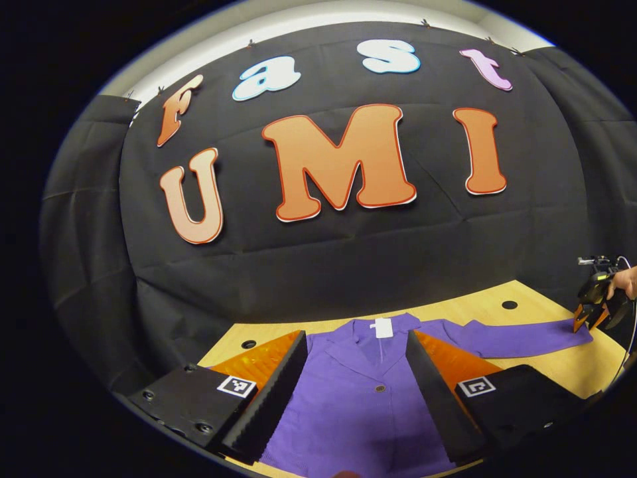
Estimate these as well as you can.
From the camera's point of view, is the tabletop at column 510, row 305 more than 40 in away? no
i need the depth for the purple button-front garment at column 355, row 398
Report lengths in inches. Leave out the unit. 13.2
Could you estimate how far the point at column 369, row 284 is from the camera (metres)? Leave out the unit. 0.654
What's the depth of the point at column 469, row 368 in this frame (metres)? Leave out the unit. 0.069
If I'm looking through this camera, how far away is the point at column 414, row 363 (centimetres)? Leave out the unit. 11.0
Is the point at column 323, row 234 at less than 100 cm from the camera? yes
